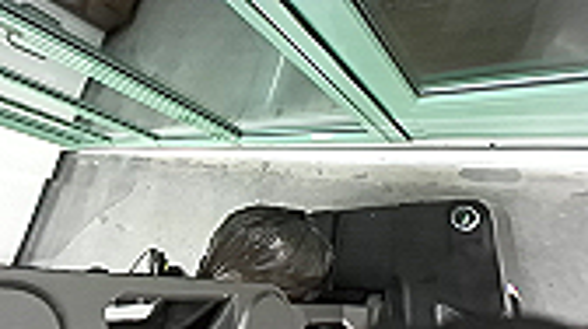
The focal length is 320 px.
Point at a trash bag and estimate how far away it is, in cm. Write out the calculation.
Position in the image: (267, 246)
Opposite edges: (213, 236), (329, 262)
Apparent span = sqrt((329 - 213)^2 + (262 - 236)^2) = 119 px
Actual span ≈ 24.8 cm
Distance from the camera = focal length * actual span / apparent span = 320 * 24.8 / 119 = 66.7 cm
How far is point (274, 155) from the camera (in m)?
1.517
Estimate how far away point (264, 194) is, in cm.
147.3
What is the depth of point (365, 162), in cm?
119.6
